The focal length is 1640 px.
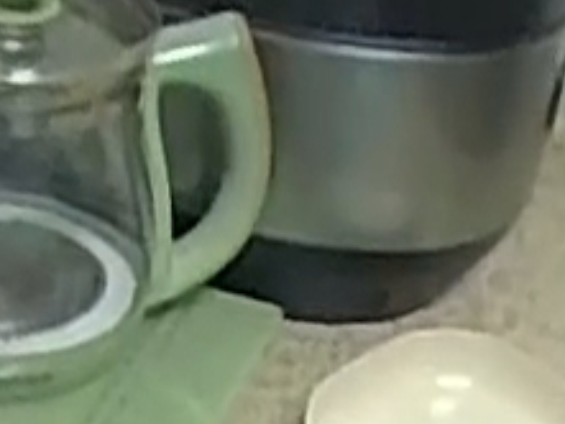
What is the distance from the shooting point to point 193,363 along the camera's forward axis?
0.84 metres

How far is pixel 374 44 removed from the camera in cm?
79.4

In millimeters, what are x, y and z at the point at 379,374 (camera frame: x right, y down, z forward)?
(48, 80, 809)

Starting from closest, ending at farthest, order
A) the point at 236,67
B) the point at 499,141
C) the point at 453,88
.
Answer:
1. the point at 236,67
2. the point at 453,88
3. the point at 499,141

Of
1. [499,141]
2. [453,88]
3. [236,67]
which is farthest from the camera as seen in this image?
[499,141]

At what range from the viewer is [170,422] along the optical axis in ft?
2.62

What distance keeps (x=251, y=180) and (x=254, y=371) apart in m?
0.11

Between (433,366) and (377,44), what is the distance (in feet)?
0.53

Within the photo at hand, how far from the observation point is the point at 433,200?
101.6 cm

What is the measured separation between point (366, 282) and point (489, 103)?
0.378ft

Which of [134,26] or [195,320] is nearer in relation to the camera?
[134,26]

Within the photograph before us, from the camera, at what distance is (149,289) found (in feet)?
2.78

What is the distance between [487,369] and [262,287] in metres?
0.13

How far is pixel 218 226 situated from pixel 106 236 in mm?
57

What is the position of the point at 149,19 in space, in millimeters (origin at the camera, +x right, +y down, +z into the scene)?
(-61, -89, 761)

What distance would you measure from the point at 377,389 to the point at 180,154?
152 millimetres

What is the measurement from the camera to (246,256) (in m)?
0.85

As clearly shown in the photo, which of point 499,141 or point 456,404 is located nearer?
point 456,404

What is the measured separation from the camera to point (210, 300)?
861mm

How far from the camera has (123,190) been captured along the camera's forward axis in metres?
0.80

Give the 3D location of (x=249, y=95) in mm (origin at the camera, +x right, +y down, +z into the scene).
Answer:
(-16, -54, 770)

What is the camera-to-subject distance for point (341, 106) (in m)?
0.87
